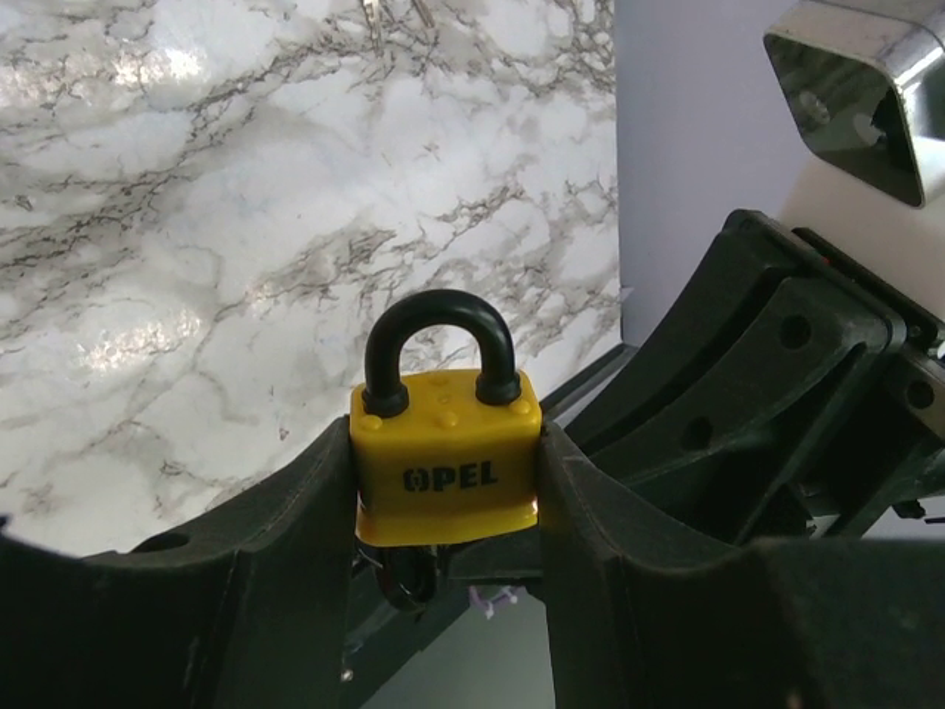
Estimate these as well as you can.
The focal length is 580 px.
Is the padlock less than 0.08 metres wide? Return JSON.
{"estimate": true}
Compared to the black shackle, which way vertically is the padlock in the image, down or up? Return JSON.
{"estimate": "down"}
